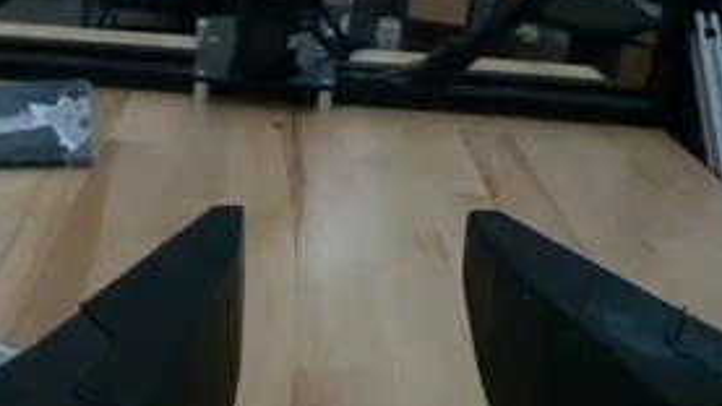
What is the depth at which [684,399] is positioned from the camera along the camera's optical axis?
65 millimetres

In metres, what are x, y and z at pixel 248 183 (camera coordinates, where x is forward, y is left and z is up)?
(0.576, 0.078, 0.014)

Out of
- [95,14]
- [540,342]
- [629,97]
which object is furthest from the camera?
[95,14]

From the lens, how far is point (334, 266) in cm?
49.9

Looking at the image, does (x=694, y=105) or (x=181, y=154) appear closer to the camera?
(x=181, y=154)

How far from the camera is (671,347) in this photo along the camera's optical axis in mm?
73

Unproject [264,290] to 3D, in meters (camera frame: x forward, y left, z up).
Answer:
(0.470, 0.054, -0.047)

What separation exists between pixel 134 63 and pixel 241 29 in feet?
0.36

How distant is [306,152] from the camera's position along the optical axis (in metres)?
0.63

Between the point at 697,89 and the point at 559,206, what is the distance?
0.22 m

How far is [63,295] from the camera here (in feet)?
1.45

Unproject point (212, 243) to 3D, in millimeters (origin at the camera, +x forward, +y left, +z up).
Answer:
(92, 16, -4)

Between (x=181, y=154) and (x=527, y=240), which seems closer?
(x=527, y=240)

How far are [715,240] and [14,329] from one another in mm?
444

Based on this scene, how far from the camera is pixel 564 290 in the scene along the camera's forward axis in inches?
3.32

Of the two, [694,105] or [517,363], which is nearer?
[517,363]

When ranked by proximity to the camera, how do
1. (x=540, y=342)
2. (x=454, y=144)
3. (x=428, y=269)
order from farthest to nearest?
(x=454, y=144)
(x=428, y=269)
(x=540, y=342)

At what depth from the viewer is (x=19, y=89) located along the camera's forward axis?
2.182 feet

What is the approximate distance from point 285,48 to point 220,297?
25.38 inches

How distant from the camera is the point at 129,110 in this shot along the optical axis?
2.178 feet

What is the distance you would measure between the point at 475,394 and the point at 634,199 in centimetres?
26.7

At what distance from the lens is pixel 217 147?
2.039 feet

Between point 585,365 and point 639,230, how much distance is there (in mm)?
535
